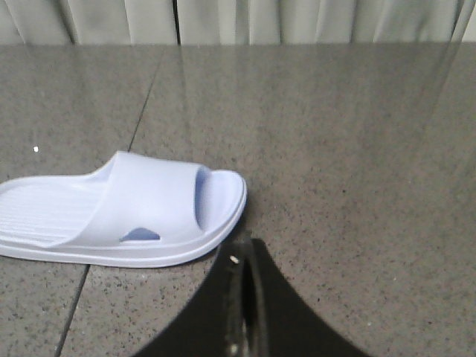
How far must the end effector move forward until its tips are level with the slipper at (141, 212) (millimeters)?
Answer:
about 168 millimeters
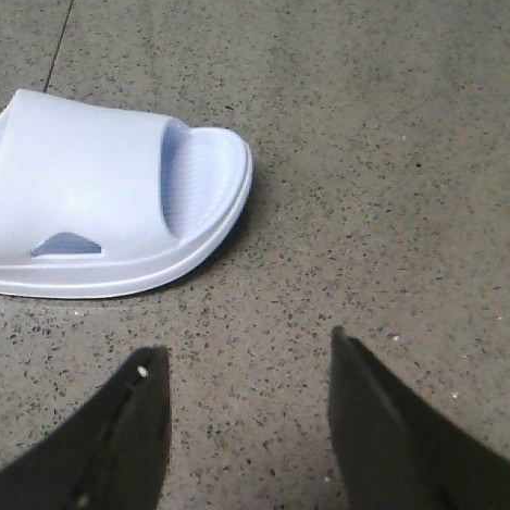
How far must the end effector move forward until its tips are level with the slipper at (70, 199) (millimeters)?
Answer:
about 138 millimeters
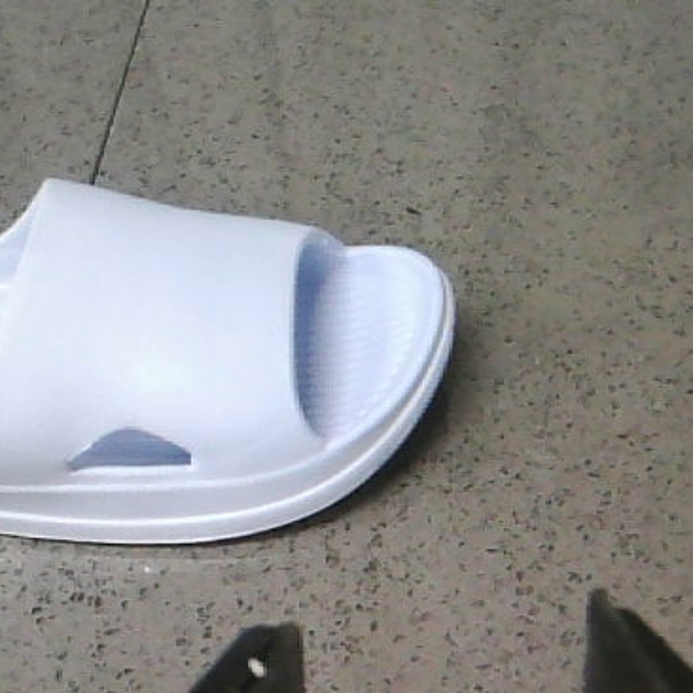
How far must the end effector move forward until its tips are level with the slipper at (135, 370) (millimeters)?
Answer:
about 136 millimeters
